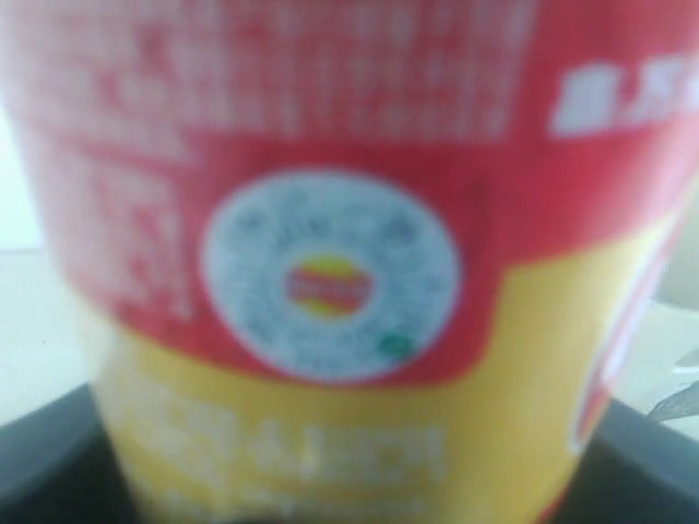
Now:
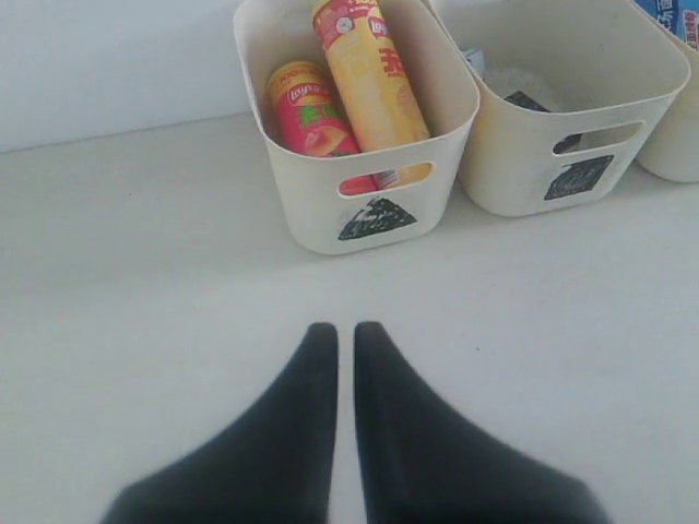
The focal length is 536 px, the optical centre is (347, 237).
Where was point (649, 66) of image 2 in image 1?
out of view
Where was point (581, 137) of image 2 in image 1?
out of view
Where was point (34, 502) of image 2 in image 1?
out of view
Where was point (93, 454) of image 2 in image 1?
out of view
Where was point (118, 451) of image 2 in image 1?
out of view
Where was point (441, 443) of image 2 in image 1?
on the gripper
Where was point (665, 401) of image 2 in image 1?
out of view
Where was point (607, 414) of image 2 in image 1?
out of view
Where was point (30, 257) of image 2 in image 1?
out of view
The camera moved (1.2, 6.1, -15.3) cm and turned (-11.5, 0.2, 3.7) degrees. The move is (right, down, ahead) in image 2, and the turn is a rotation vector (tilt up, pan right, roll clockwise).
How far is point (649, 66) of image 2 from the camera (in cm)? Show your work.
Same point in image 1: out of view, so can't triangulate
Estimated depth ≈ 49.1 cm
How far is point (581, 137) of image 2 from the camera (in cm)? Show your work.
Same point in image 1: out of view, so can't triangulate
Estimated depth ≈ 47.1 cm
